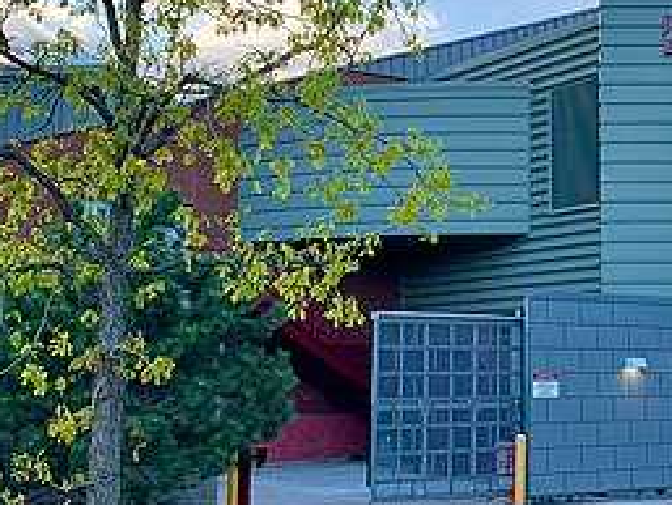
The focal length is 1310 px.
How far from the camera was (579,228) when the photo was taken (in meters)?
25.7

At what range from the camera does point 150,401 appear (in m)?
14.5

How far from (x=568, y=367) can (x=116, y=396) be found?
52.9 feet

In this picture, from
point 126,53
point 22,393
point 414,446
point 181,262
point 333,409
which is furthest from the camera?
point 333,409

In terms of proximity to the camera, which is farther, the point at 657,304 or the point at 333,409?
the point at 333,409

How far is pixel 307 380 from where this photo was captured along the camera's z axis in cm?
3341

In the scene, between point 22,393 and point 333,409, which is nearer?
point 22,393

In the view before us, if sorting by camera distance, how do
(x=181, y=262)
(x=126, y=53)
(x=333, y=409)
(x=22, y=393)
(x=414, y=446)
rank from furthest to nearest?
(x=333, y=409), (x=414, y=446), (x=22, y=393), (x=181, y=262), (x=126, y=53)

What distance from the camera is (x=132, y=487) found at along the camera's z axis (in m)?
14.3

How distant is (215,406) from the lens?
14.4 meters

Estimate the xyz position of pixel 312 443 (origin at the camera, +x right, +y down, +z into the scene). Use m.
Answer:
(-0.53, 4.67, 32.83)

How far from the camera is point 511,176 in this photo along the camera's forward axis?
2754cm

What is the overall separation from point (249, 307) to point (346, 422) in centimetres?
1876

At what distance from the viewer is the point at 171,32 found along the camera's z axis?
6548 millimetres

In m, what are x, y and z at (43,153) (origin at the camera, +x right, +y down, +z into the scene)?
(-1.46, -0.51, 6.91)

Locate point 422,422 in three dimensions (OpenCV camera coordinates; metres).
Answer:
(1.41, 2.75, 21.40)

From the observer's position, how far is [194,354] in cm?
1460

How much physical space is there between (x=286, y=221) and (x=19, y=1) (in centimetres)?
2289

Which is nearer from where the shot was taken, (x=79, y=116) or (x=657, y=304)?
(x=79, y=116)

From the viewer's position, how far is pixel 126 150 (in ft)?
20.7

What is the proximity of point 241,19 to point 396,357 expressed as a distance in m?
15.0

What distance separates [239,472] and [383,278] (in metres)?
18.0

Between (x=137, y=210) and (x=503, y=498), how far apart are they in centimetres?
1647
